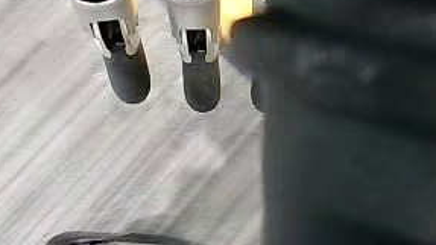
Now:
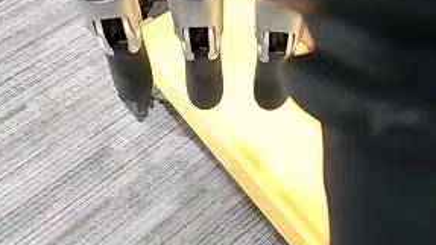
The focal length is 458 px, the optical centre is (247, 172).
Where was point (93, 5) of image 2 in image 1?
on the gripper
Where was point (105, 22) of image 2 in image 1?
on the gripper
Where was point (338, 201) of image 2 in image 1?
on the gripper
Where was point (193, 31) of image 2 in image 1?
on the gripper
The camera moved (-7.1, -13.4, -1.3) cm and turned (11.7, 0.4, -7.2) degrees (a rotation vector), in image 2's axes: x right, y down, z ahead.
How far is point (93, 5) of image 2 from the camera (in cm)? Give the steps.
Match in image 1: it moves with the camera, so can't triangulate
Depth by eye ≈ 12.5 cm
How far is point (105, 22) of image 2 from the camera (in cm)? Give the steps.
Match in image 1: it moves with the camera, so can't triangulate
Depth by eye ≈ 13.4 cm
